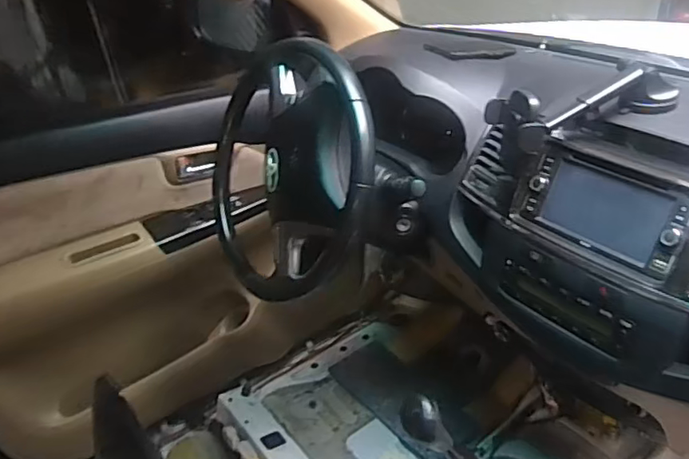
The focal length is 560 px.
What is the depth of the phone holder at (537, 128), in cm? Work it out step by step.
Edge pixels: (499, 163), (675, 86)
Real span ≈ 23.8 cm
Apparent span = sqrt((675 - 499)^2 + (163 - 86)^2) = 192 px
Depth = focal length * real span / apparent span = 560 * 23.8 / 192 = 69.4 cm
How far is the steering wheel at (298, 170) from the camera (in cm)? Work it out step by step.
Edge pixels: (315, 38), (275, 303)
Real span ≈ 41.0 cm
Apparent span = sqrt((315 - 275)^2 + (303 - 38)^2) = 268 px
Depth = focal length * real span / apparent span = 560 * 41.0 / 268 = 85.7 cm
